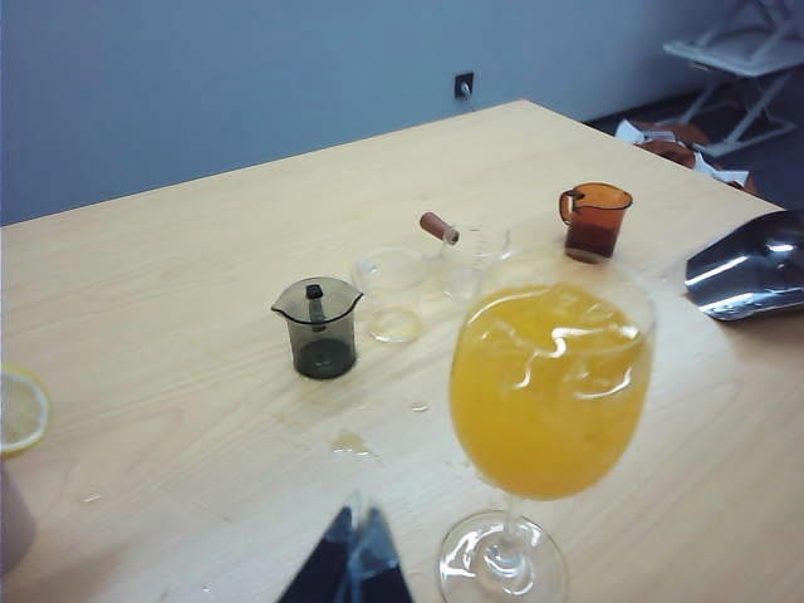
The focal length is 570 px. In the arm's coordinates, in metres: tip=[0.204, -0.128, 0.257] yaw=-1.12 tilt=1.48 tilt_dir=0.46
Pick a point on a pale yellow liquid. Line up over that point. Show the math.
Pale yellow liquid: pixel (550, 364)
Where the gripper would land: below the picture
Gap right in the picture ≈ 0.056 m
Gap up in the picture ≈ 0.101 m
Picture right, in the arm's axes = (cos(yaw), sin(yaw)) = (cos(-1.12), sin(-1.12)) = (0.436, -0.900)
Picture up, in the arm's axes = (-sin(yaw), cos(yaw)) = (0.900, 0.436)
Move = gap right * picture right + gap up * picture up = 0.056 * (0.436, -0.900) + 0.101 * (0.900, 0.436) = (0.115, -0.006) m
New position = tip + move = (0.204, -0.128) + (0.115, -0.006) = (0.319, -0.134) m
Distance to move = sqrt(0.115^2 + (-0.006)^2) = 0.115 m
Lined up before the move (within 0.02 m)? 0.115 >= 0.02, so no
